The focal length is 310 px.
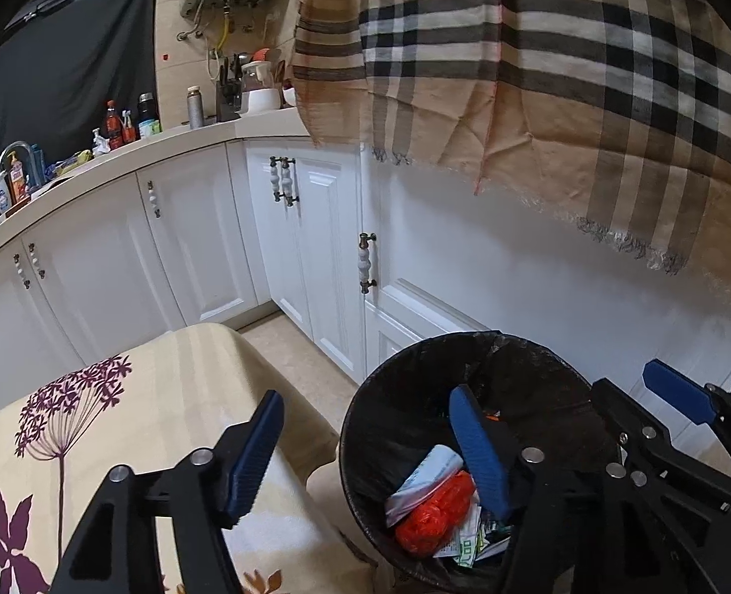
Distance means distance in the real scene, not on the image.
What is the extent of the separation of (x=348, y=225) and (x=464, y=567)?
56.5 centimetres

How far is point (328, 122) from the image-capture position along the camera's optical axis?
0.377 meters

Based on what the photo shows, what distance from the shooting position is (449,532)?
216 millimetres

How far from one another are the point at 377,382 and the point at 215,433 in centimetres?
16.9

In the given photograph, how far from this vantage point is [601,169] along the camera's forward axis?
6.91 inches

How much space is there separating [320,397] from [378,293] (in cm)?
46.6

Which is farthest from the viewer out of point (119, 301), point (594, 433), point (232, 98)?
point (232, 98)

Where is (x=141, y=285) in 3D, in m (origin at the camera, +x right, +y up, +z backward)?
(-0.731, 0.051, -0.814)

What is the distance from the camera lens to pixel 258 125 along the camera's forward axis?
66.2 centimetres

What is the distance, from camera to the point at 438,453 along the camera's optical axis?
282 millimetres

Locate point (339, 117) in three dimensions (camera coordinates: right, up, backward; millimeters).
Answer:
(-36, 255, -383)

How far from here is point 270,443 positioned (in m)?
0.093

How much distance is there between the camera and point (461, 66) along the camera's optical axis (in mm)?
220

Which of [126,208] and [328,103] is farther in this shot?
[126,208]

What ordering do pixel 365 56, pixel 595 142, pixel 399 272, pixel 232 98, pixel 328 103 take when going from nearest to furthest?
pixel 595 142 < pixel 365 56 < pixel 328 103 < pixel 399 272 < pixel 232 98

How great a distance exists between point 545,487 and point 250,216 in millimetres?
1074

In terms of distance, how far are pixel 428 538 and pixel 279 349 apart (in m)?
0.947

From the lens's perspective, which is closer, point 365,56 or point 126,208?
point 365,56

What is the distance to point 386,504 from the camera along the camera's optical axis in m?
0.230

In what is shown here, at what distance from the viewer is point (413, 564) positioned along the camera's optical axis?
16.9 centimetres

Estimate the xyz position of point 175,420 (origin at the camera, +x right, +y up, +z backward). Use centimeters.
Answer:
(-12.7, -8.0, -16.6)

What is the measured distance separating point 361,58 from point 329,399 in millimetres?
849

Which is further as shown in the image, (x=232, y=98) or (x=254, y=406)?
(x=232, y=98)
